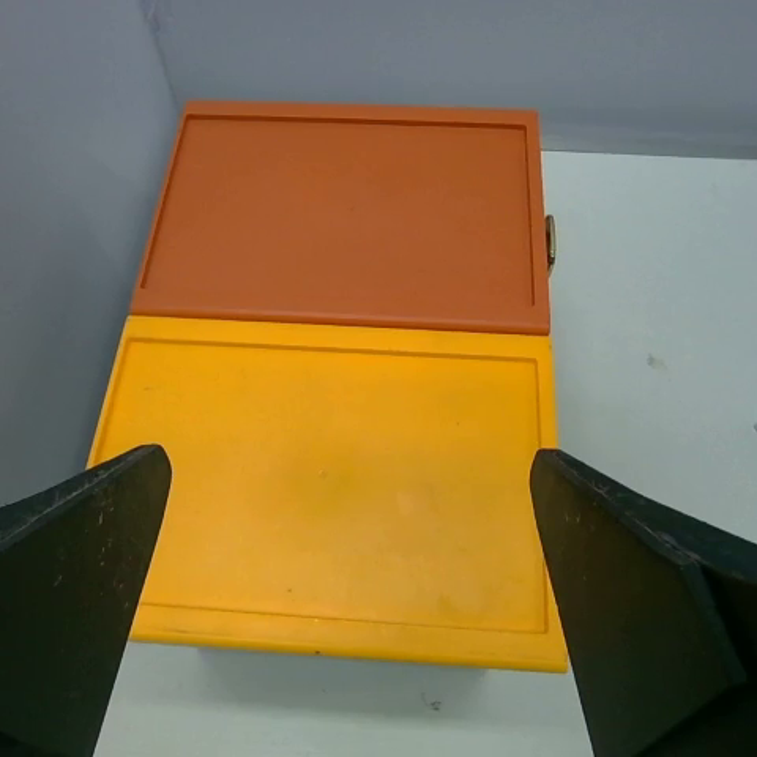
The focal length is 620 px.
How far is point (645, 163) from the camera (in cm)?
67.1
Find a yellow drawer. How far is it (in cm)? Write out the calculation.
Pixel: (349, 516)
Opposite edges: (324, 654), (340, 326)
Apparent size = √((340 − 324)² + (654 − 326)²) = 328 px
Actual size ≈ 15.9 cm
Distance from the camera = focal length × actual size ÷ apparent size = 620 × 15.9 ÷ 328 = 30.1 cm
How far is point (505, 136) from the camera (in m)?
0.383
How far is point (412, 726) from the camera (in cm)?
45.2
